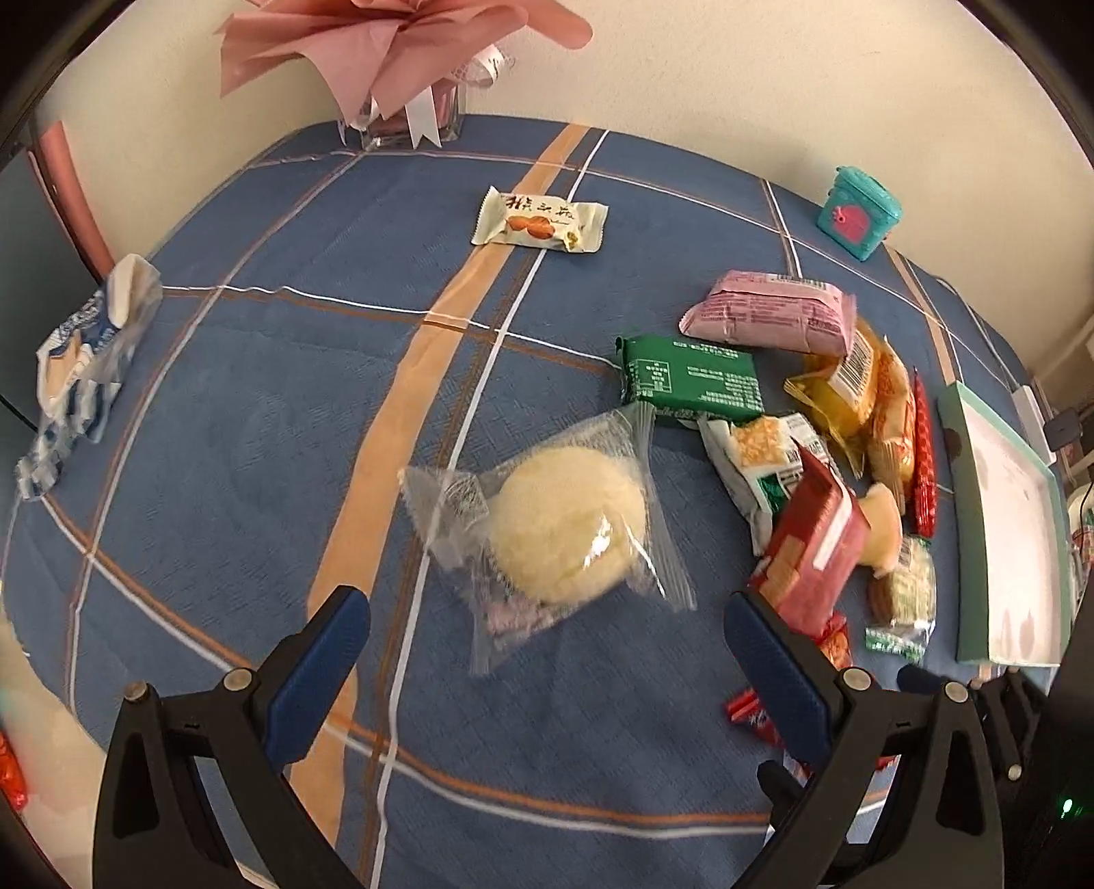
Does the round pale-yellow bun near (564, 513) have to move farther from or closer to the camera to get to the teal box near (860, 211)?
(A) closer
(B) farther

(B)

Is the round pale-yellow bun under 0.09 m wide?
(A) No
(B) Yes

(B)

When the round pale-yellow bun is moved to the teal box near (860, 211), is the motion up or down in the image?
(A) down
(B) up

(B)

Toward the round pale-yellow bun: must the teal box near (860, 211) shift left or right in the frame?
(A) right
(B) left

(B)

